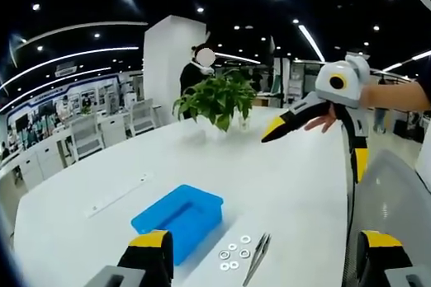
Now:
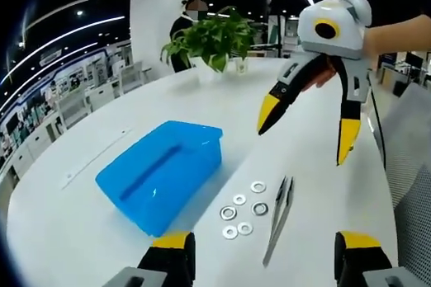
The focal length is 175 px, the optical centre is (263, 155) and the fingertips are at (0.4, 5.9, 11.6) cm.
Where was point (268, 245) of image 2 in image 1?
[247, 275]
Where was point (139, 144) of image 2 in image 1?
[162, 201]
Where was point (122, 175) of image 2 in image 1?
[150, 221]
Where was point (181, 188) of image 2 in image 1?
[194, 237]
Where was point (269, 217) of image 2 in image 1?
[250, 259]
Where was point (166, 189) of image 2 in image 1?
[181, 233]
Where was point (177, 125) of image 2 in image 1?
[189, 189]
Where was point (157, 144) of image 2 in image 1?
[175, 201]
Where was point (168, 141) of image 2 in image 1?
[183, 199]
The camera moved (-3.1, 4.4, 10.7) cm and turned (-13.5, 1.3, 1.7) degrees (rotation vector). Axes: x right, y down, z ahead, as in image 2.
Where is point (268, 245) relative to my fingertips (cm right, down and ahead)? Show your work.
In image 1: (247, 275)
Lens distortion: too large to triangulate
Depth ≈ 15.6 cm
Right of the camera ≈ 0.5 cm
Down from the camera ≈ 9.0 cm
From the fingertips = (right, down, depth) - fingertips = (0.5, 9.0, 15.6) - (0.4, 5.9, 11.6) = (0.1, 3.1, 4.0) cm
Between the fingers? no
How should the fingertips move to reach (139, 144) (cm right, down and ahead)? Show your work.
In image 1: (162, 201)
Lens distortion: too large to triangulate
Depth ≈ 21.5 cm
Right of the camera ≈ -18.9 cm
Down from the camera ≈ -1.6 cm
From the fingertips = (right, down, depth) - fingertips = (-18.9, -1.6, 21.5) - (0.4, 5.9, 11.6) = (-19.3, -7.5, 9.9) cm
Between the fingers? no
